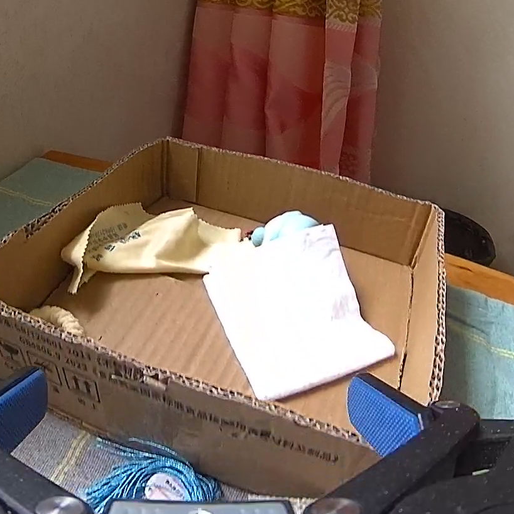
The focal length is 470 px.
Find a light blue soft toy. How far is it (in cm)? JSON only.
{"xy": [284, 225], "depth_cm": 33.6}
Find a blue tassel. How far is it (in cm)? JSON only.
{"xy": [146, 479], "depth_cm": 23.0}
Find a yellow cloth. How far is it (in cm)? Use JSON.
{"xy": [140, 243], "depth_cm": 35.0}
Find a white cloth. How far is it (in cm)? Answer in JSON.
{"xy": [297, 318], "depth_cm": 29.3}
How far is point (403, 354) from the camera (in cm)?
28.3
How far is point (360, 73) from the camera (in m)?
0.81
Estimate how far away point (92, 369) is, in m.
0.21
